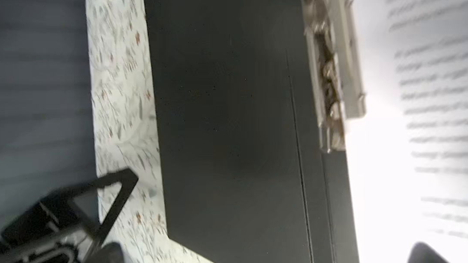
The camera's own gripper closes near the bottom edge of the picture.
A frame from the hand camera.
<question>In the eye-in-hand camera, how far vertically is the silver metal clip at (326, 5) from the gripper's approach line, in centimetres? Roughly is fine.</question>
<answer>5 centimeters up</answer>
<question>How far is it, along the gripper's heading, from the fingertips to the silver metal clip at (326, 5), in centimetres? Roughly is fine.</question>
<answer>~12 centimeters</answer>
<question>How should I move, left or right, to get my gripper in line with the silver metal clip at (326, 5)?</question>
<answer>right</answer>
